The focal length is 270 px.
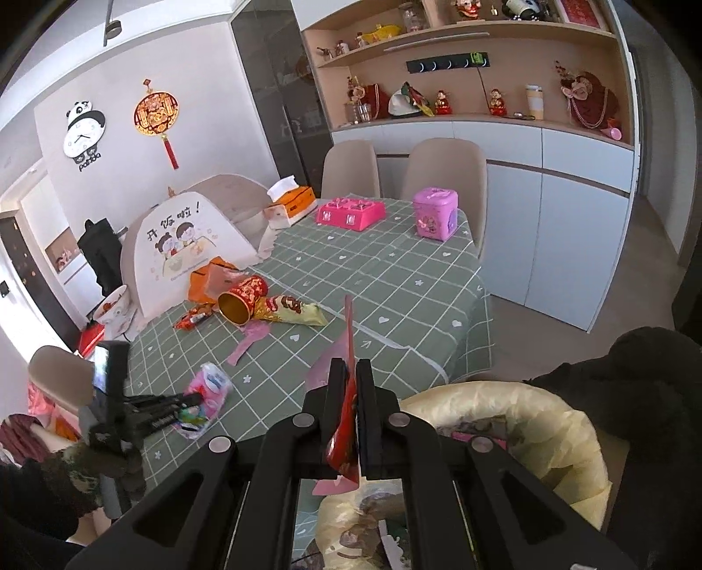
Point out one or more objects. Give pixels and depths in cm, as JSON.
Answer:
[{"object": "small red wrapper", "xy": [192, 317], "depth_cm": 47.0}, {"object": "gold cup", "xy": [241, 302], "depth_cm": 44.3}, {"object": "orange packet", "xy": [210, 280], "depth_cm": 45.5}, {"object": "yellow snack bag", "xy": [291, 309], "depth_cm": 39.9}]

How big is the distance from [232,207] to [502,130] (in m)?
1.07

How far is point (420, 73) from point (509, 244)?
1.07 metres

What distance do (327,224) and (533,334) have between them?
3.731ft

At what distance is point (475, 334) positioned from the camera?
1.445 ft

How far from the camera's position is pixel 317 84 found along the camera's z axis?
1276mm

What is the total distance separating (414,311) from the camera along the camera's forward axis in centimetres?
39.2

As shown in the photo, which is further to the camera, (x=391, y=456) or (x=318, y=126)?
(x=318, y=126)

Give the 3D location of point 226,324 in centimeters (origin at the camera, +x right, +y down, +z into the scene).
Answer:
(-23.4, 5.0, 47.4)

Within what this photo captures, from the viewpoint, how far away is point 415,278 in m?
0.45

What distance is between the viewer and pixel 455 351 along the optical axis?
1.089ft

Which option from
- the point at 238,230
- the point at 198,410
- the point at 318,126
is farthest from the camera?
the point at 318,126

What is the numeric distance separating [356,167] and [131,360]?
127.2cm

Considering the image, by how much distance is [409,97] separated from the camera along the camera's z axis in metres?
1.07

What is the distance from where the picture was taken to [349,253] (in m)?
0.57

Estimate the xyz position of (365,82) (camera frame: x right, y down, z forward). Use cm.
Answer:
(10.1, -139.9, 133.8)

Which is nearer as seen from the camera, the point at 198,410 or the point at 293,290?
the point at 198,410

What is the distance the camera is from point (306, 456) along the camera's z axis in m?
0.07
